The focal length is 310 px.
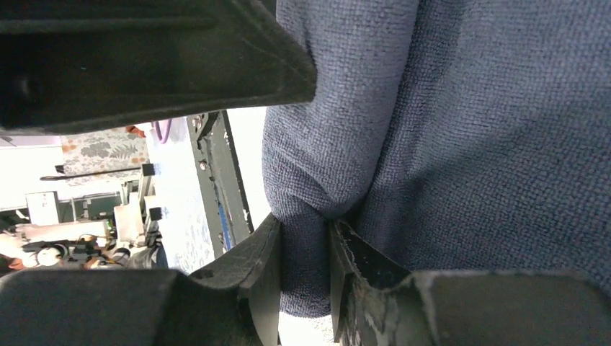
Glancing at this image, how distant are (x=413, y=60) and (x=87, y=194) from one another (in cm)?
296.1

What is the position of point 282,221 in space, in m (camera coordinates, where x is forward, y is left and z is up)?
(0.121, 0.010, -0.017)

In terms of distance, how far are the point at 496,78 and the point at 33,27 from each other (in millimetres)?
111

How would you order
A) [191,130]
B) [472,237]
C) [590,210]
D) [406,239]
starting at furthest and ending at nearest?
1. [191,130]
2. [406,239]
3. [472,237]
4. [590,210]

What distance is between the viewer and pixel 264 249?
3.64 inches

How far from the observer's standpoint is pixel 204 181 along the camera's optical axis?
36.4cm

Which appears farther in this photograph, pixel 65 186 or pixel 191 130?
pixel 65 186

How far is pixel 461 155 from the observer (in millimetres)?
97

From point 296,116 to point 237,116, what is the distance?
0.556 ft

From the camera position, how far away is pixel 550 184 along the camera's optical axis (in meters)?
0.079

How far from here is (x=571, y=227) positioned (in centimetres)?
7.7

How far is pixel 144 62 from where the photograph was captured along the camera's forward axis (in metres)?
0.080

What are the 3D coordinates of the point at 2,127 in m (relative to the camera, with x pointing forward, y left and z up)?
(0.068, 0.067, 0.011)

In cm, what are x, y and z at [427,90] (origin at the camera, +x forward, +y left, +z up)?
(10.3, -3.9, 2.9)

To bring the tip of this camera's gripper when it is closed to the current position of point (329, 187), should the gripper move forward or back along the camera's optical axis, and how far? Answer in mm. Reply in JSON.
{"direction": "back", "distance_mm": 34}

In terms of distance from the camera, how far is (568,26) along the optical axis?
0.238 feet

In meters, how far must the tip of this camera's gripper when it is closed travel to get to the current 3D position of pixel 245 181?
0.133

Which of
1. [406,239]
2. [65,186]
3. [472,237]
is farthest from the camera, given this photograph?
[65,186]

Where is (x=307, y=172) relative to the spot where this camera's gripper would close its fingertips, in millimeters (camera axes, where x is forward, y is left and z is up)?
(-34, 0, 19)

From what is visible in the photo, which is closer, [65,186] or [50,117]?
[50,117]

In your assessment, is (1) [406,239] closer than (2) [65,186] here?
Yes

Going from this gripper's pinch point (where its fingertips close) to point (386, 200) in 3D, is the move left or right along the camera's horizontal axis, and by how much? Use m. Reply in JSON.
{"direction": "right", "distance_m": 0.031}

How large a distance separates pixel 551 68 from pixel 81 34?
0.374 feet

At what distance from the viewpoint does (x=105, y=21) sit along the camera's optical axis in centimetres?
7.0

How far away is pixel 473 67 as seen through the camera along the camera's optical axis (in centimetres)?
9.0

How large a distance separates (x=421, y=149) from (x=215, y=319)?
0.088m

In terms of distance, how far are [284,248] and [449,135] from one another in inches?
2.85
